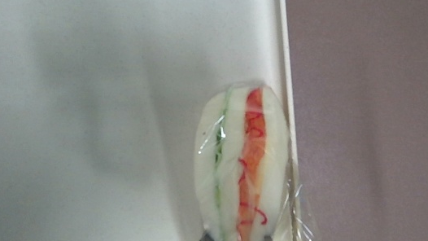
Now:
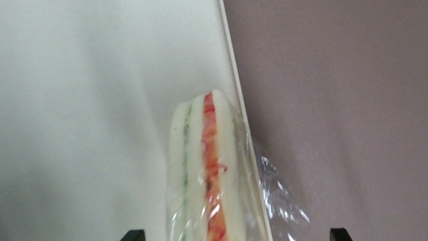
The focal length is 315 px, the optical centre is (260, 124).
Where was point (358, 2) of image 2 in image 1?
out of view
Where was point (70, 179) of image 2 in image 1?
[44, 182]
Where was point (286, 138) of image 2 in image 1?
[338, 156]
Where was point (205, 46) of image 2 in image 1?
[248, 21]
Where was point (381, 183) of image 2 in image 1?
out of view
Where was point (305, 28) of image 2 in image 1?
[381, 15]
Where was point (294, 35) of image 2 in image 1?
[367, 22]
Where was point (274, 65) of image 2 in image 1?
[336, 59]
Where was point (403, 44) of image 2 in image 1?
out of view
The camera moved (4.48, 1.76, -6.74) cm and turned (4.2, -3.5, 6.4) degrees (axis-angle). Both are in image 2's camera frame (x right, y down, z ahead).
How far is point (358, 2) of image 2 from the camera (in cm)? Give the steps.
Match in image 1: out of view, so can't triangulate
Depth by eye ~ 27.2 cm
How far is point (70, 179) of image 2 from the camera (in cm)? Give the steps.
Match in image 1: (44, 182)
Lens distortion: small
With the camera's turn undone = (44, 182) rotated by (-4.2, 3.5, -6.4) degrees = (76, 226)
Shift in y = 226 - 179 = 47 px
Pixels from centre = 226 - 124 = 102 px
Depth = (focal length * move down - pixels from centre * move ahead) / shift = (315 * 1.76 - 102 * (-6.74)) / 47 = (554.4 - (-687.48)) / 47 = 1241.88 / 47 = 26.4 cm
